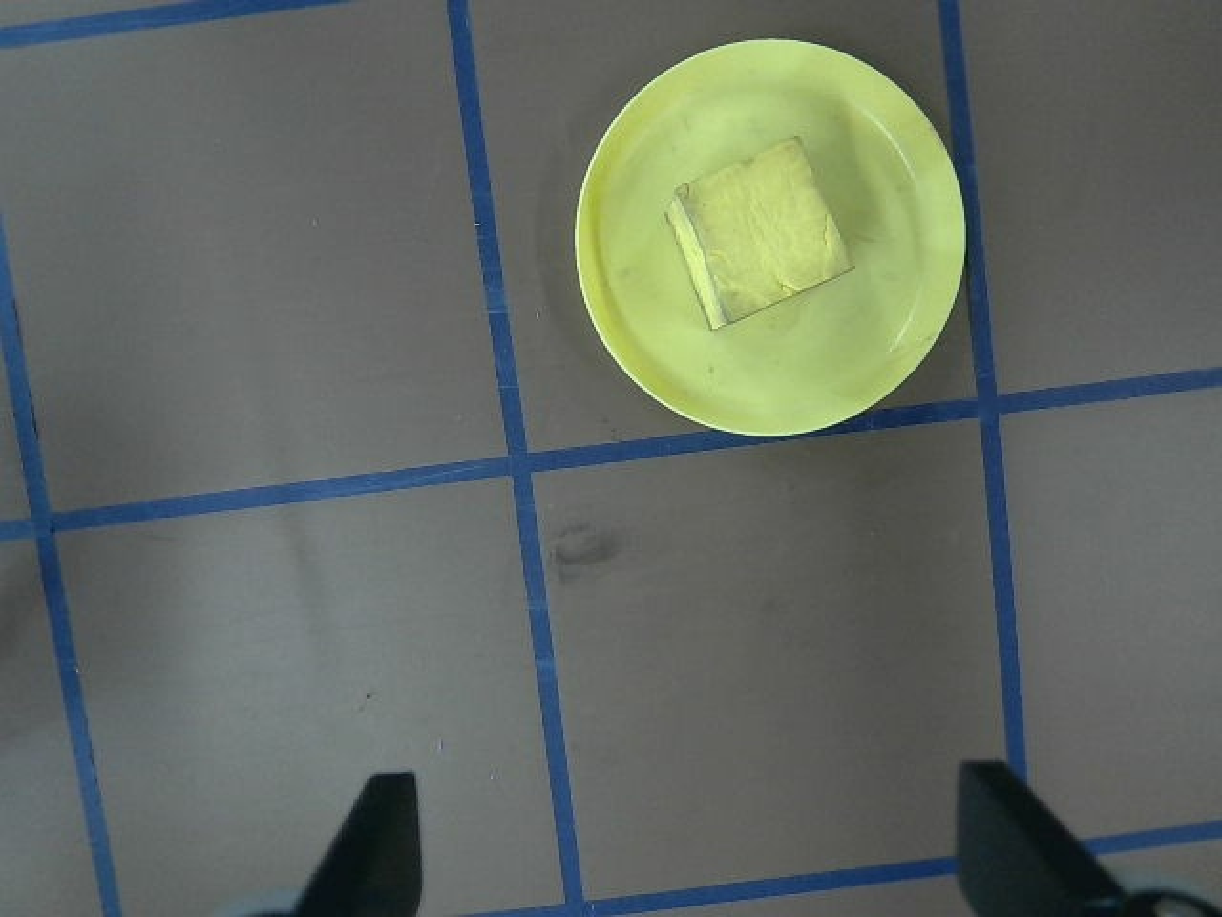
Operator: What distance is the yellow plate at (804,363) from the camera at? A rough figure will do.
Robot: I'd estimate 0.44 metres.
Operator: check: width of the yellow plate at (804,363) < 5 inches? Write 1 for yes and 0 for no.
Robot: 0
